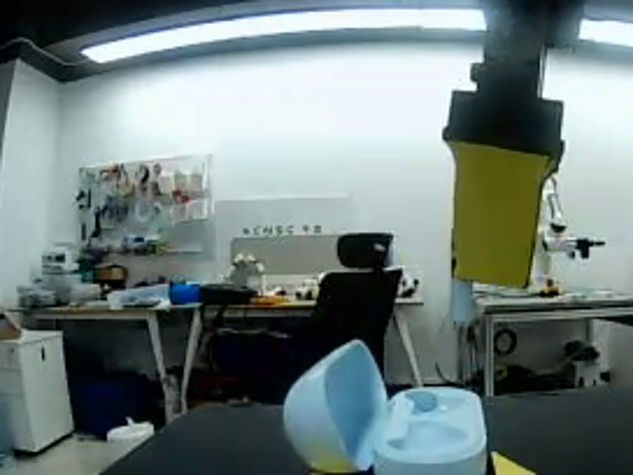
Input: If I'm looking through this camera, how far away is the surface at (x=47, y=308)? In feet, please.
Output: Roughly 9.4 feet.
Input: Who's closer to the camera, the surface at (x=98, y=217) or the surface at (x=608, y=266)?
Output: Going with the surface at (x=608, y=266).
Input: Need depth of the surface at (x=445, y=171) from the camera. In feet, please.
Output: Estimated at 10.0 feet.
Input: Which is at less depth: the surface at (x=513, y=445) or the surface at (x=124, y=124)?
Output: The surface at (x=513, y=445), it seems.
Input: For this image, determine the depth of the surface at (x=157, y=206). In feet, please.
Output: 10.9 feet.
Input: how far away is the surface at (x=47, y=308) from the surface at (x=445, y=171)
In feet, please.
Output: About 9.0 feet apart.
